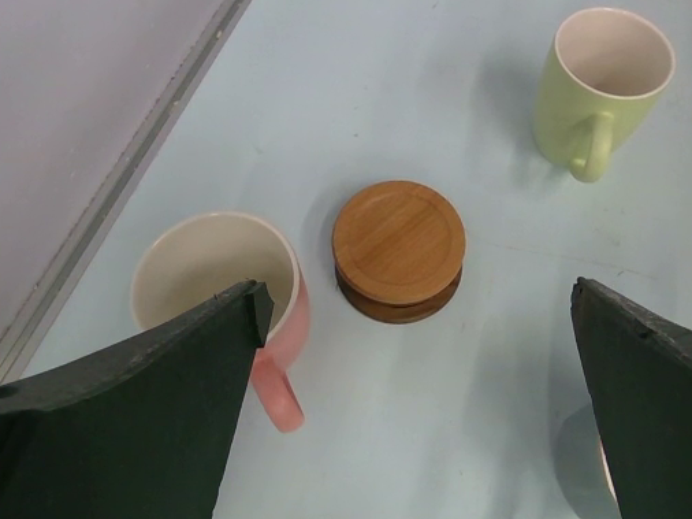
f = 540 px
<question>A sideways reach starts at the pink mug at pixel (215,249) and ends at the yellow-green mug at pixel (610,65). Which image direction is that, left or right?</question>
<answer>right</answer>
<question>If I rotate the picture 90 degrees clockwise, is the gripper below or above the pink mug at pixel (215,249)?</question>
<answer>below</answer>
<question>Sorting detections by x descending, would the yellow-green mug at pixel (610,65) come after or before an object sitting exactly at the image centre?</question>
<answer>before</answer>
